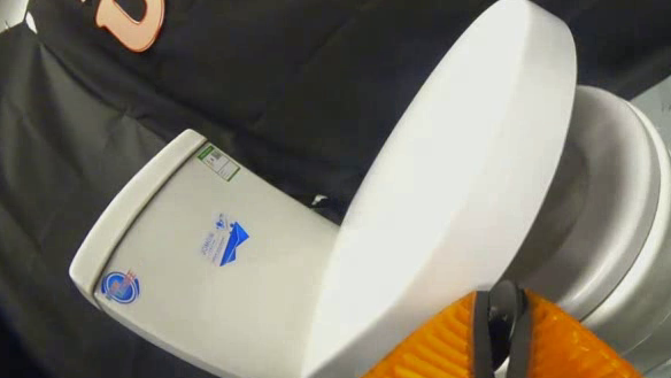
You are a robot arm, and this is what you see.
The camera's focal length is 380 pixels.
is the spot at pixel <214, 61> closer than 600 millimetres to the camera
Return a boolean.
False
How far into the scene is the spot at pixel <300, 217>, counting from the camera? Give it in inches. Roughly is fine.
24 inches.
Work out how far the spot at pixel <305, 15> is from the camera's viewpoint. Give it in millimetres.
876 millimetres.
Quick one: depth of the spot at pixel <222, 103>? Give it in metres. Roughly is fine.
1.15 metres.
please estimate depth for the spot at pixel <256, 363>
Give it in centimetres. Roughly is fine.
41 centimetres.
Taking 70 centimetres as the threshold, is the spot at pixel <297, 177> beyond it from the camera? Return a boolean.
True
